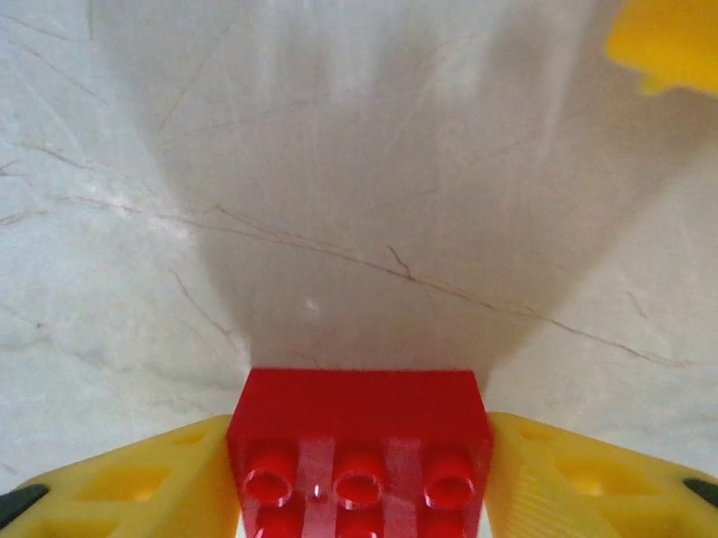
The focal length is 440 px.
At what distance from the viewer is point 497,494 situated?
79 millimetres

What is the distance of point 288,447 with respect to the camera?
7.8 centimetres

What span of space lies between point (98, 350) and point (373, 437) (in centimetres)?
6.3

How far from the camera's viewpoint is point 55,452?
0.359 feet

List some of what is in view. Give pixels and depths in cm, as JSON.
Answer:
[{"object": "red lego", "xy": [360, 415], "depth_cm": 8.2}]

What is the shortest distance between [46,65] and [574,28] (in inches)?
3.23

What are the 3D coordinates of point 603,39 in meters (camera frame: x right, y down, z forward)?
(0.037, -0.035, 0.065)

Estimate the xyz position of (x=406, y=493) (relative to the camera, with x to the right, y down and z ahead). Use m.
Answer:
(0.010, 0.041, 0.081)

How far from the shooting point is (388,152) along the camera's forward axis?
7.4cm

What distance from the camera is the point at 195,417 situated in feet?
0.336

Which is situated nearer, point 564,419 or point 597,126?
point 597,126

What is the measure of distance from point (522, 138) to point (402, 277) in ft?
0.105

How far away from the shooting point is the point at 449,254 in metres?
0.082

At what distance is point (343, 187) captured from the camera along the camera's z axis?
77 mm

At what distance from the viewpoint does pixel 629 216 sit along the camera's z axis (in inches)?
3.03

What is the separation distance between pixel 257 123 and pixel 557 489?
0.233 ft

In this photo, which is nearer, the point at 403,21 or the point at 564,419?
the point at 403,21
